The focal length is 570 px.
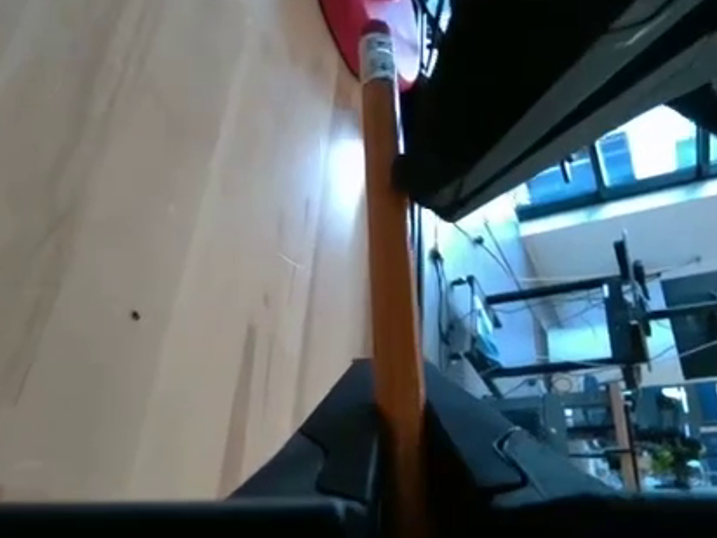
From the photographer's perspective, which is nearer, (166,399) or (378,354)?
(378,354)

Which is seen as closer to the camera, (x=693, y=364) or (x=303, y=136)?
(x=303, y=136)

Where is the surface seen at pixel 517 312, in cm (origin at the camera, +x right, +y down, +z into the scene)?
(121.7, 33.8, 439.3)

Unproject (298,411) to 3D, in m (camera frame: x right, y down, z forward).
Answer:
(-0.031, 0.073, 0.285)

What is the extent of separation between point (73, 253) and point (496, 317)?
12.322 ft

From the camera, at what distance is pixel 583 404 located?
297.3 cm

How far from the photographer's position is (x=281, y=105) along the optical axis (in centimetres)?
32.5

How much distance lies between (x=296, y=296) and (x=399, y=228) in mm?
211

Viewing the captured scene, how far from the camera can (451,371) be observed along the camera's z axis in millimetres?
3084

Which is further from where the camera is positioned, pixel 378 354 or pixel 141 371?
pixel 141 371

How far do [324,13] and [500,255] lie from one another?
13.877 feet

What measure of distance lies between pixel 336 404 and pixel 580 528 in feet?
0.148

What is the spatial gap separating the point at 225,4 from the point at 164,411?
0.207 metres

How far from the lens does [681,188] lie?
4.815 meters

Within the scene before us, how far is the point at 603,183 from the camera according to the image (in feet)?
16.481

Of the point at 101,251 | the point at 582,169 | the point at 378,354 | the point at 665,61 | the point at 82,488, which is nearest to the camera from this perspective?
the point at 378,354

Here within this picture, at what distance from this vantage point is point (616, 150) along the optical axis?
15.948ft

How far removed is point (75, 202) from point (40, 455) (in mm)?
82

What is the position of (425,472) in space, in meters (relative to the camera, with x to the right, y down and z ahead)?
(0.009, 0.028, 0.078)

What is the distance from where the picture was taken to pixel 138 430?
195 millimetres

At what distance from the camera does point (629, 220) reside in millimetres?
4976

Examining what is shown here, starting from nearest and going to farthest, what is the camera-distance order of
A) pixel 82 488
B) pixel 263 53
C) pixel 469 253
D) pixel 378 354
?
pixel 378 354 → pixel 82 488 → pixel 263 53 → pixel 469 253

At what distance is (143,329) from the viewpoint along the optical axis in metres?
0.205
